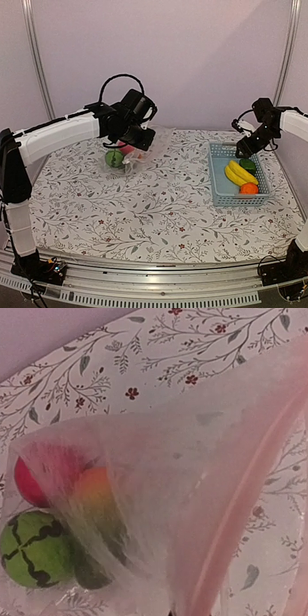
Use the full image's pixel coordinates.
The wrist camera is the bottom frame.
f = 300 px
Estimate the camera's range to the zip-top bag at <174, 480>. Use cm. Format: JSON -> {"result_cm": 32.6}
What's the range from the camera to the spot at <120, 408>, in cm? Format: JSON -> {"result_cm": 36.3}
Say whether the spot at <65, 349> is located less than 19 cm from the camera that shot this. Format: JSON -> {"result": false}
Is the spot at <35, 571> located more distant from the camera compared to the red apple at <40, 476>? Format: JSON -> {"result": false}
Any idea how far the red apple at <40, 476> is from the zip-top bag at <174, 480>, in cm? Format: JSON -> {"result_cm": 16.1}
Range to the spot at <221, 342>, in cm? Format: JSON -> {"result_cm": 36.2}
